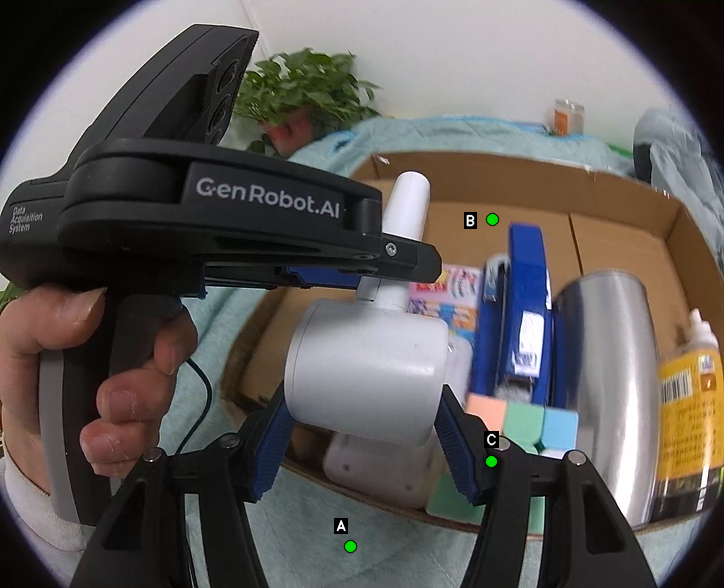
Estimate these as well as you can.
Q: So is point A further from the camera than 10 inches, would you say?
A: No.
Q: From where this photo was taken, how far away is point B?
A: 11.5 inches.
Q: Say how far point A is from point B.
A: 13.7 inches.
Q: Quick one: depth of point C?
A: 2.6 inches.
